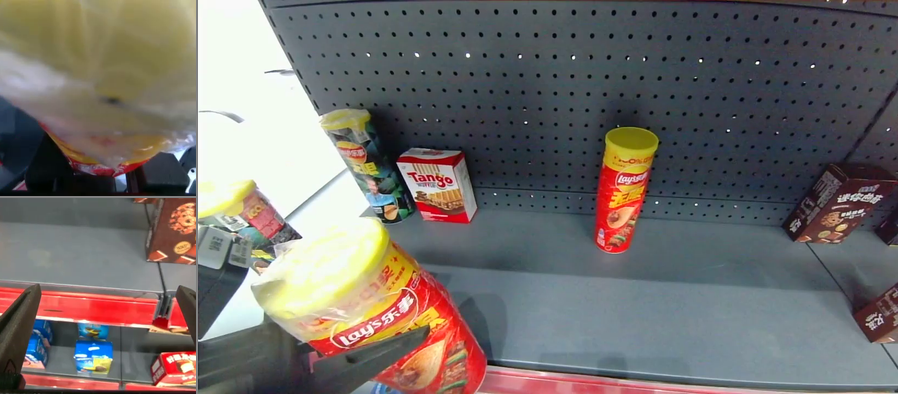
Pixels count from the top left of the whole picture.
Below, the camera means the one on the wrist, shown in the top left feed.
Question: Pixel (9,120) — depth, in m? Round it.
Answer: It's roughly 0.24 m from the lens.

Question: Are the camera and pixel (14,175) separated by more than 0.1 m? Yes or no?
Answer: yes

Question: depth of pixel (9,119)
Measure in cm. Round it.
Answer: Roughly 24 cm.

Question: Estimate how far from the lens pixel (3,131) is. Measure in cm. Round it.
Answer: About 22 cm.

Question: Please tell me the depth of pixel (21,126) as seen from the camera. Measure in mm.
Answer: Looks like 236 mm.

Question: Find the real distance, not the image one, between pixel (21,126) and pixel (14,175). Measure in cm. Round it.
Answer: Around 6 cm.

